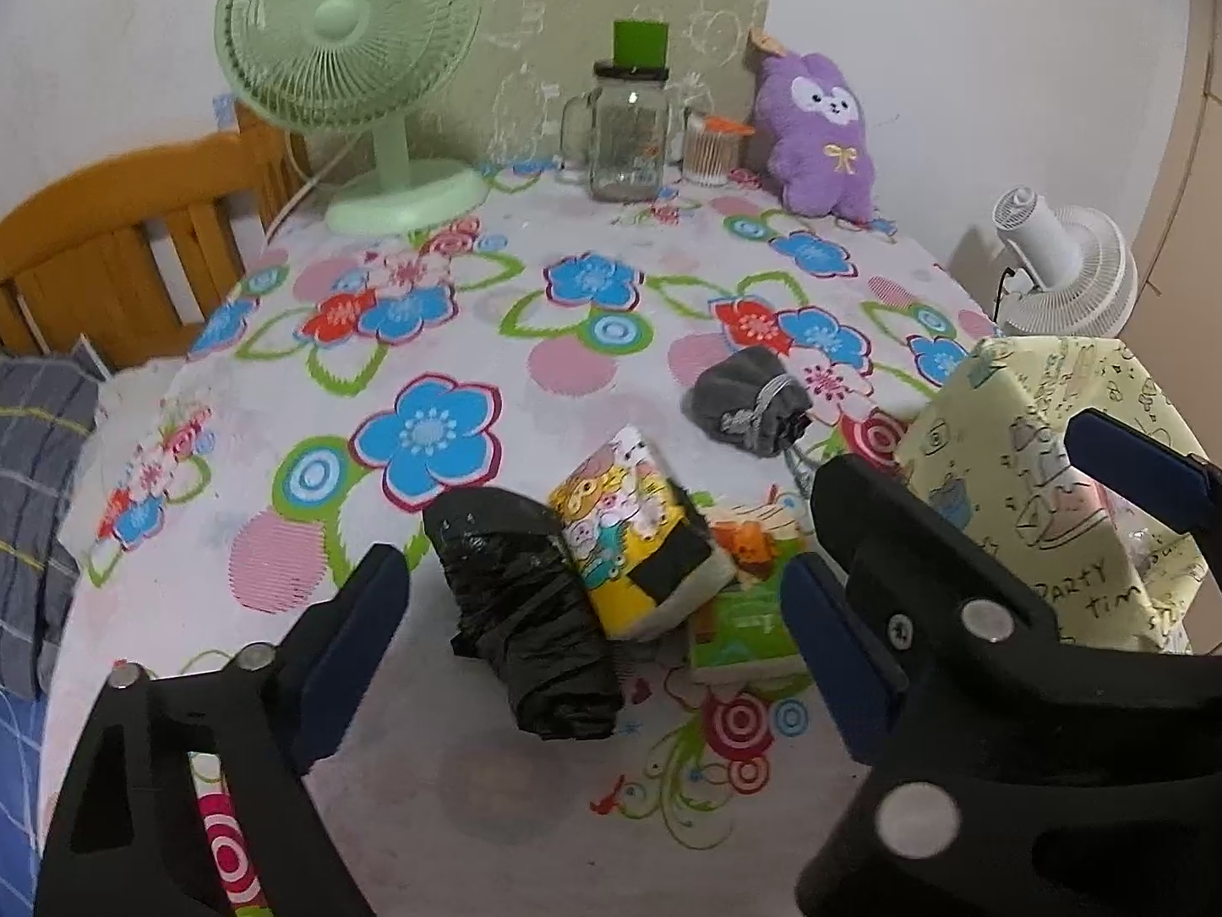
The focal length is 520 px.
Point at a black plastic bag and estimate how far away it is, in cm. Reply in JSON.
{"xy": [531, 620], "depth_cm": 17.1}
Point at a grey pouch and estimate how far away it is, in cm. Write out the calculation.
Location: (746, 398)
Endpoints: (712, 366), (792, 446)
Apparent size = sqrt((792 - 712)^2 + (446 - 366)^2) = 113 px
Physical size: about 5.9 cm
Depth = focal length * physical size / apparent size = 520 * 5.9 / 113 = 27.2 cm
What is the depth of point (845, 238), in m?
0.47
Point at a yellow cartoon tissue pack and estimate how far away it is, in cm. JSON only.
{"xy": [636, 546], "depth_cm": 18.5}
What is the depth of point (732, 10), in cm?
46.1
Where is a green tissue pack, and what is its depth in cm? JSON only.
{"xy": [744, 625], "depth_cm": 17.6}
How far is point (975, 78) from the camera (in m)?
0.49
